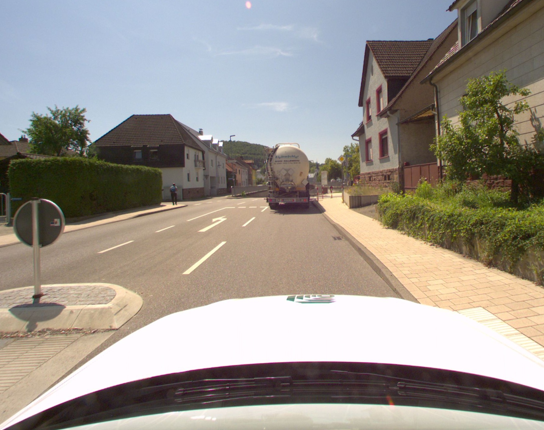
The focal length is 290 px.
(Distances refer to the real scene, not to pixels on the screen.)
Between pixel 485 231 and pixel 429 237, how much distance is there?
1873 mm

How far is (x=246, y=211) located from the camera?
17507 mm

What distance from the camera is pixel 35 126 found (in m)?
24.4

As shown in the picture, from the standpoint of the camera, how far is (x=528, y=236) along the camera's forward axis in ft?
11.7

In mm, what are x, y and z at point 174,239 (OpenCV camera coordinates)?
(-2719, 665, 8954)

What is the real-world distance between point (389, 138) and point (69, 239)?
607 inches

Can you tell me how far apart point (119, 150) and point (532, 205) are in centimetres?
4032

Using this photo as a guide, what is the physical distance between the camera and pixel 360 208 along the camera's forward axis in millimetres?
14658

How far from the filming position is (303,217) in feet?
45.3

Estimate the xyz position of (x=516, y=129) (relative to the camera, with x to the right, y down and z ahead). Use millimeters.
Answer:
(6372, -2170, 6750)

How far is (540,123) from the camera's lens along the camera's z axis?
603cm

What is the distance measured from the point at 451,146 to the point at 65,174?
15203 millimetres

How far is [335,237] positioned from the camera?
8342mm

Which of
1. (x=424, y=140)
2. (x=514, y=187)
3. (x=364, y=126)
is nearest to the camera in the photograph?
(x=514, y=187)

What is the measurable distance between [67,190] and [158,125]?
2813 centimetres

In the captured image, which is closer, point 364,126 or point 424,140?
point 424,140

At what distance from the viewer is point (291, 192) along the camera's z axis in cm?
1889

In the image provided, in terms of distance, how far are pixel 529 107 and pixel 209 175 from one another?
46.6 m

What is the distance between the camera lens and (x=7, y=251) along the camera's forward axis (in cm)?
831

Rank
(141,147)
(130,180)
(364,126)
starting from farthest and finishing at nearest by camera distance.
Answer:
(141,147), (364,126), (130,180)

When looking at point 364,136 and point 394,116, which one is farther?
point 364,136

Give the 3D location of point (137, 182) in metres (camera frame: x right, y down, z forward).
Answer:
(-8.18, -2.12, 19.26)

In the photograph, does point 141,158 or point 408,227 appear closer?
point 408,227
